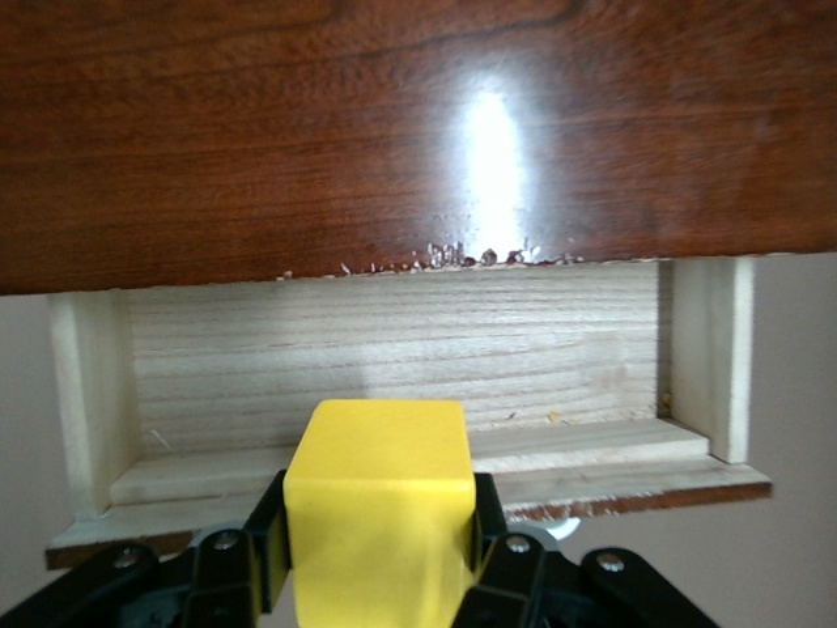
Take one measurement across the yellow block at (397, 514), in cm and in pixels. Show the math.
True size ≈ 4.9 cm
Endpoints: (288, 514), (472, 514)
Size in the image = 472 − 288 = 184 px
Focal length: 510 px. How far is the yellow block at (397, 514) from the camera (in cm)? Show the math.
Distance = focal length × true size ÷ size in the image = 510 × 4.9 ÷ 184 = 13.6 cm
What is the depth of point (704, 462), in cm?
26.3
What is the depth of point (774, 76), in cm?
20.5
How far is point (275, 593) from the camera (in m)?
0.126
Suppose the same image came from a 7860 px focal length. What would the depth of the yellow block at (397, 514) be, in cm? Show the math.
Distance = focal length × true size ÷ size in the image = 7860 × 4.9 ÷ 184 = 209.3 cm
